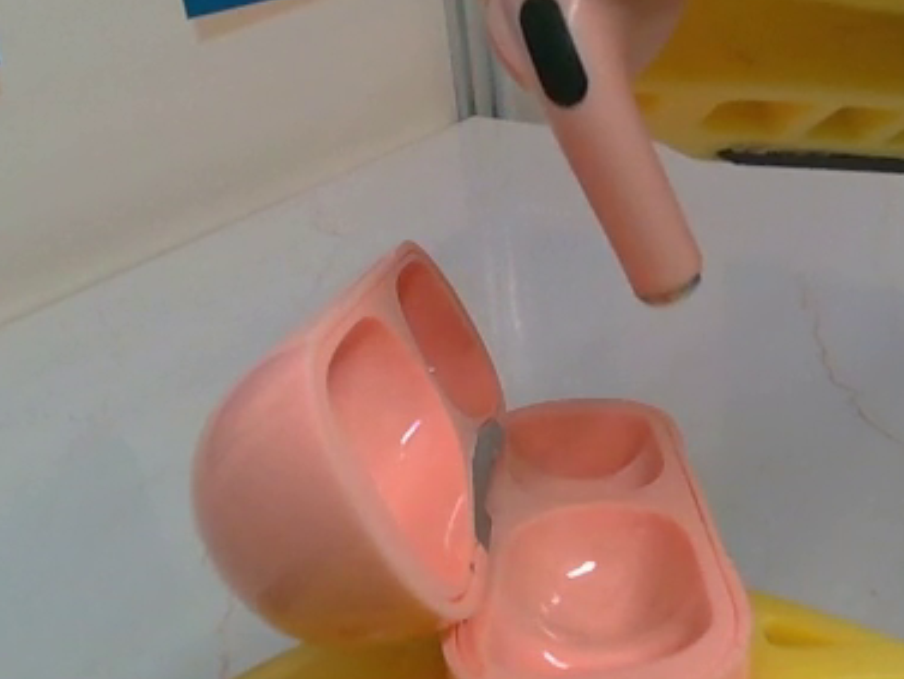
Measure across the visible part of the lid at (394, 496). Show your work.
Physical span ≈ 2.1 cm
Edges: (273, 355), (478, 594)
Span in pixels = √((478 − 273)² + (594 − 355)²) = 315 px
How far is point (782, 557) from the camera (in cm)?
32.0
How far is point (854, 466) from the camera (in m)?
0.362
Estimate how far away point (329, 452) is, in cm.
5.5
